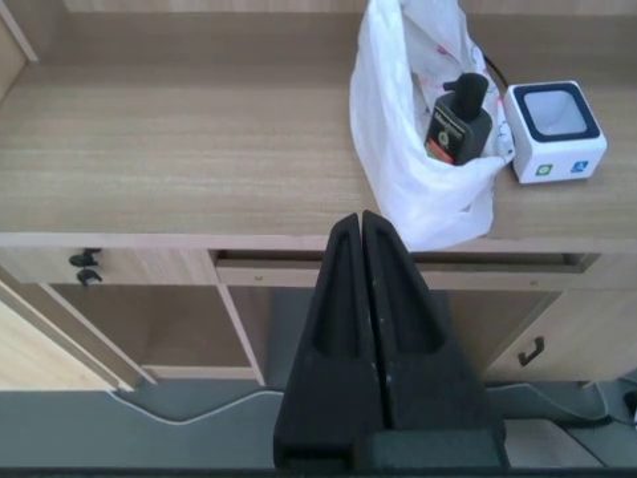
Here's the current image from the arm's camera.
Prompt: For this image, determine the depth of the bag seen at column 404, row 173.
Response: ~414 millimeters

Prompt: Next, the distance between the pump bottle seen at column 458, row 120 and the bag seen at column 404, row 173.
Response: ~111 millimeters

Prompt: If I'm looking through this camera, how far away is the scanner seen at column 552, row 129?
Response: ~523 millimeters

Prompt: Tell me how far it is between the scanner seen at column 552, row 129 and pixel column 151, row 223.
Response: ~492 millimeters

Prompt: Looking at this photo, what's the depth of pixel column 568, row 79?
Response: ~667 millimeters

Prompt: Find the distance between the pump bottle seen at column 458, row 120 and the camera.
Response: ~471 millimeters

